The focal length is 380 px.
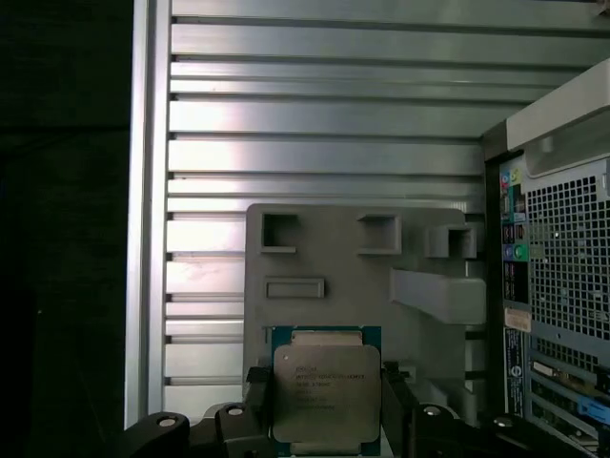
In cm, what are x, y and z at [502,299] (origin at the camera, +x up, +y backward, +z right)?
(-6.4, -36.5, 19.4)

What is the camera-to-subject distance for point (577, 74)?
402 mm

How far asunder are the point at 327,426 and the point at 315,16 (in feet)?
1.260

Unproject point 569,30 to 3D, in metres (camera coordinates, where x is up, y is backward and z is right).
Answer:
(0.219, -0.404, 0.288)

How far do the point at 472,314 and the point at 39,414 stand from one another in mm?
1388

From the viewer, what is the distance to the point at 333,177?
38.2 centimetres

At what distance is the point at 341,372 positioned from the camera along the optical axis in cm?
15.0

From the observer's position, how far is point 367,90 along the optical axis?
388 mm

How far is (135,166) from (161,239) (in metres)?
0.077

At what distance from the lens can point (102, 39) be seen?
3.945 ft

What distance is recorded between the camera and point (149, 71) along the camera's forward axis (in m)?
0.377

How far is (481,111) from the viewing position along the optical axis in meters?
0.393

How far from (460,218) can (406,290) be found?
0.353 feet

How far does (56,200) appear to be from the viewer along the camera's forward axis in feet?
3.864

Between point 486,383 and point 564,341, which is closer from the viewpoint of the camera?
point 564,341

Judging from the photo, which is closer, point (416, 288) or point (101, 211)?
point (416, 288)
